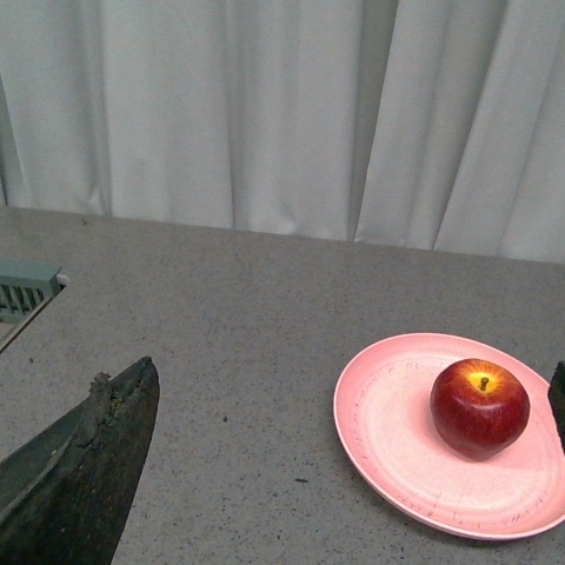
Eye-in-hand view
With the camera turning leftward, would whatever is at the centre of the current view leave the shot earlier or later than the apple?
Later
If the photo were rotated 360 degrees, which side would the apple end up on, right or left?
Right
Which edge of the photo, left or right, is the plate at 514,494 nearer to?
Right
